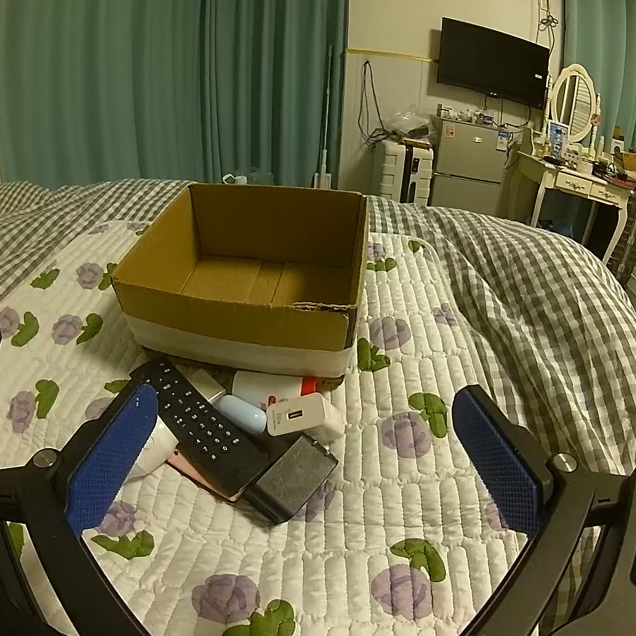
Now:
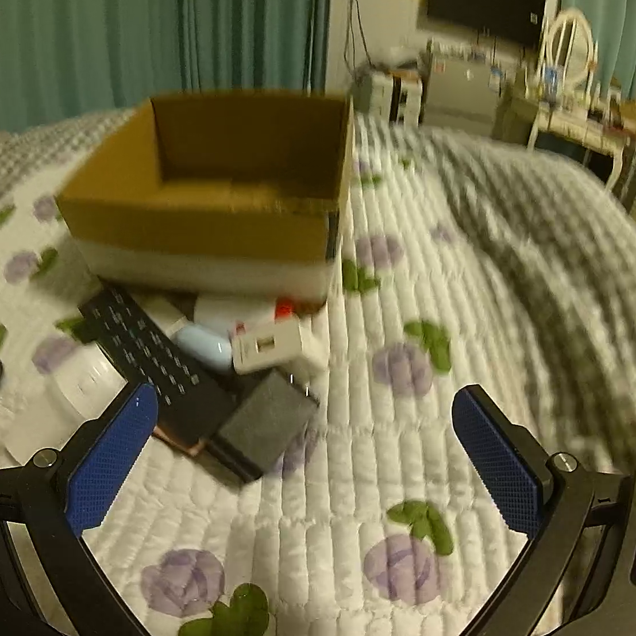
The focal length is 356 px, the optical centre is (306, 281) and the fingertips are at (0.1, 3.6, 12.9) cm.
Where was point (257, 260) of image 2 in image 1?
[288, 346]
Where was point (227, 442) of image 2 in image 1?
[262, 491]
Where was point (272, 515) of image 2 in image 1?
[297, 549]
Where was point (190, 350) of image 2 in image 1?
[230, 417]
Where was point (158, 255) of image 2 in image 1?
[201, 337]
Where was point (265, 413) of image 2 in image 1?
[293, 469]
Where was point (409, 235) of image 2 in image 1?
[416, 317]
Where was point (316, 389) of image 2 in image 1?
[334, 450]
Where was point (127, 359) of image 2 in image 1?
[175, 420]
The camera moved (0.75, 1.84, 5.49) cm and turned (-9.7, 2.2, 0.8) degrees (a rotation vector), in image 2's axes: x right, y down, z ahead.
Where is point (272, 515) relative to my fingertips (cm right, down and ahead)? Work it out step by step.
Match in image 1: (297, 549)
Lens distortion: too large to triangulate
Estimated depth ~ 17.7 cm
Right of the camera ~ -2.0 cm
Down from the camera ~ 13.9 cm
From the fingertips = (right, down, depth) - fingertips = (-2.0, 13.9, 17.7) - (0.1, 3.6, 12.9) = (-2.1, 10.3, 4.8) cm
Would closing now pinch that exact spot? no
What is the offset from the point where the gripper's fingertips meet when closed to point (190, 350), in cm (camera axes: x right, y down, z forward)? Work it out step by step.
Match in image 1: (230, 417)
Lens distortion: small
With the camera's turn undone = (230, 417) rotated by (9.7, -2.2, -0.8) degrees = (221, 353)
Shift in x = 221 - 190 = 31 px
Pixels from centre = 221 - 306 = -85 px
Depth = (focal length * move right - pixels from centre * move ahead) / shift = (356 * 0.75 - (-85) * 5.49) / 31 = (267 - (-466.65)) / 31 = 733.65 / 31 = 23.7 cm
Right of the camera ~ -8.2 cm
Down from the camera ~ 4.9 cm
From the fingertips = (right, down, depth) - fingertips = (-8.2, 4.9, 23.7) - (0.1, 3.6, 12.9) = (-8.3, 1.3, 10.8) cm
Would closing now pinch that exact spot? no
